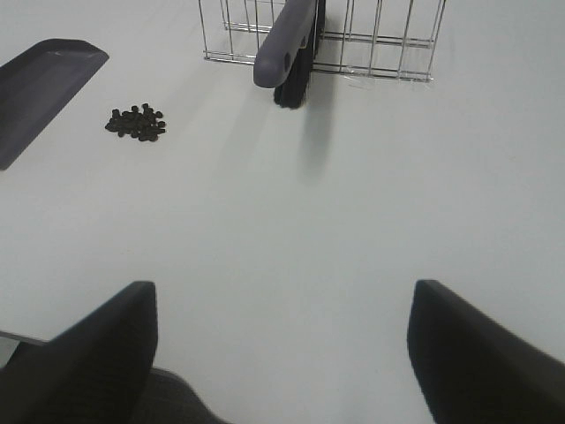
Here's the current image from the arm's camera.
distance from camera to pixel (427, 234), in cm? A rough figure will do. 42cm
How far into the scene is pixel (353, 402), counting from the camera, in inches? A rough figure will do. 13in
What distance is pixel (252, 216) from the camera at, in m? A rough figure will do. 0.43m
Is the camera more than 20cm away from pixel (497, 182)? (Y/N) Y
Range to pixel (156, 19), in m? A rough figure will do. 0.67m
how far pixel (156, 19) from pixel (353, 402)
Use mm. 595mm
